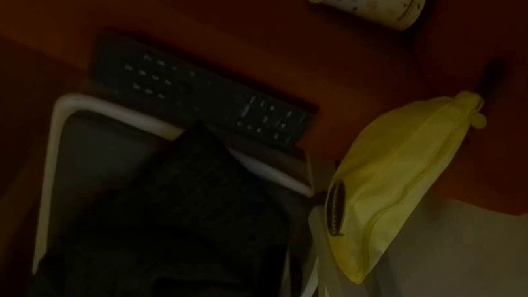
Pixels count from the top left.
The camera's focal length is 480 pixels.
**How wide does the yellow bag measure (centimeters)? Return JSON.**
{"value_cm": 7.7}

**Next: overall length of the yellow bag. (in centimeters) Return JSON.**
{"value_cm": 16.5}

**Estimate depth: the yellow bag. (in centimeters) Return JSON.**
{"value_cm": 40.2}

